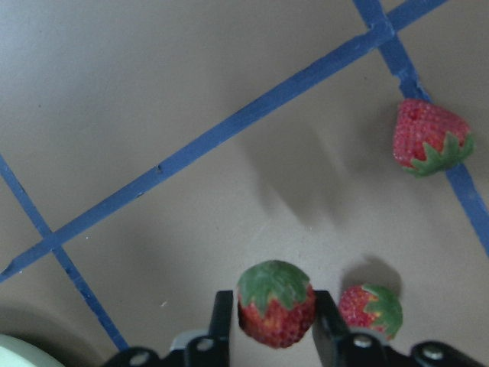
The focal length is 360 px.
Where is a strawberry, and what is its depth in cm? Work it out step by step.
Pixel: (275, 306)
Edges: (276, 260), (276, 348)
Span in pixels = 348 - 260 = 88 px
Real span: about 3.4 cm
Distance = focal length * real span / span in pixels = 360 * 3.4 / 88 = 13.9 cm
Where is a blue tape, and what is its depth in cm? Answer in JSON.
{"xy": [252, 115], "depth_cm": 18.9}
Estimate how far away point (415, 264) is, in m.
0.187
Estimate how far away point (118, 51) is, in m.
0.198
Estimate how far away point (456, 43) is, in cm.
16.0
